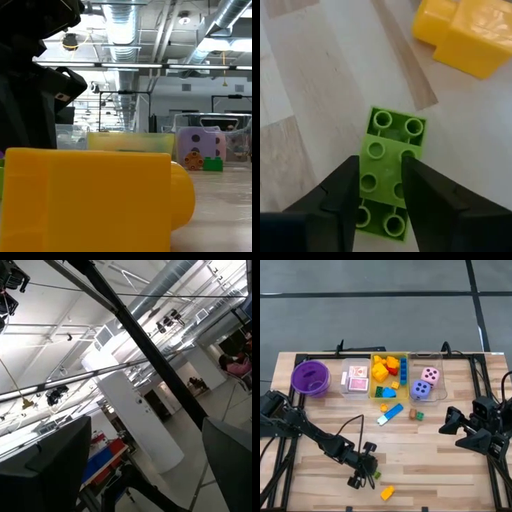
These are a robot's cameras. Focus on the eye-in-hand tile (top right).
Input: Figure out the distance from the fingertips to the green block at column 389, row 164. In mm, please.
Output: approx. 6 millimetres
